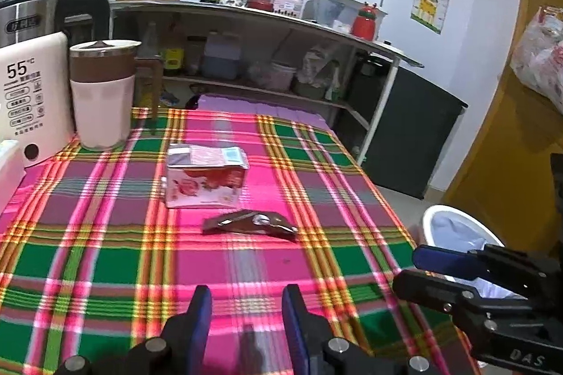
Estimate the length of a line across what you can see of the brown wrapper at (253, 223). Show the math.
True span ≈ 8.5 cm
Edge pixels: (204, 220), (295, 227)
Span in the image = √((295 − 204)² + (227 − 220)²) = 91 px
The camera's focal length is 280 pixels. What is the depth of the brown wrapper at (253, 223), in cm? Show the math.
Depth = focal length × true span / span in the image = 280 × 8.5 / 91 = 26.2 cm
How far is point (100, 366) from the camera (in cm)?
6.6
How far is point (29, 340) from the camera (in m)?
0.130
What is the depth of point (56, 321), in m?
0.148
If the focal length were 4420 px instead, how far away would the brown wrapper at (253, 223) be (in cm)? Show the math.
Depth = focal length × true span / span in the image = 4420 × 8.5 / 91 = 412.9 cm
